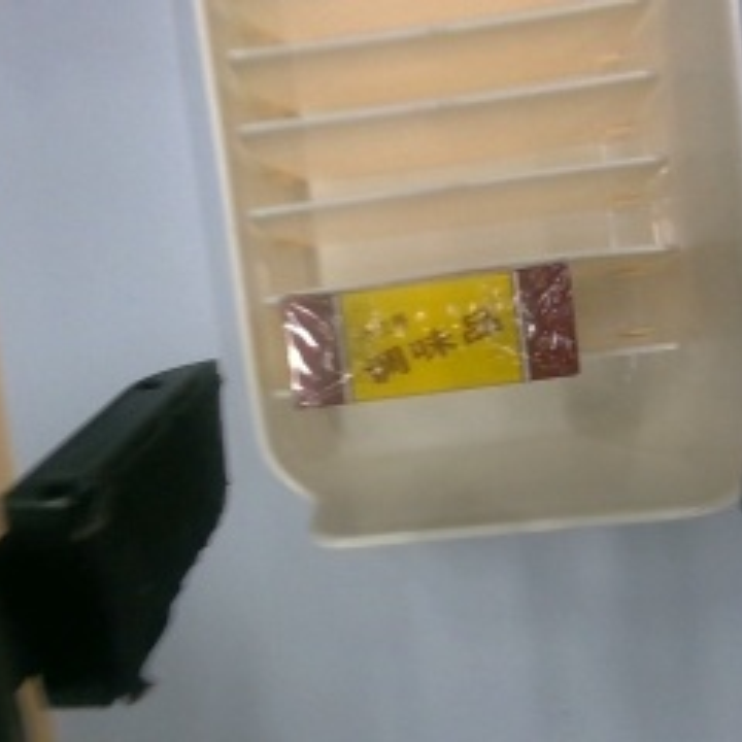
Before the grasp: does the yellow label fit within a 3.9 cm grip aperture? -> Yes
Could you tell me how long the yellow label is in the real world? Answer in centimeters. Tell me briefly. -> About 3.4 cm, I think.
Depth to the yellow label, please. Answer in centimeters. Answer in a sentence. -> Its depth is about 13.4 cm.
